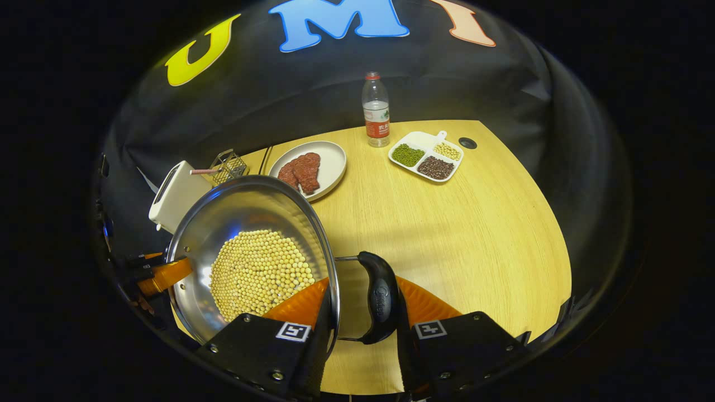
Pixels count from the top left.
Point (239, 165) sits 462 mm from the camera.
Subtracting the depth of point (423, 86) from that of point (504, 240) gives -143 mm.
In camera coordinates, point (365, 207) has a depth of 353 mm.
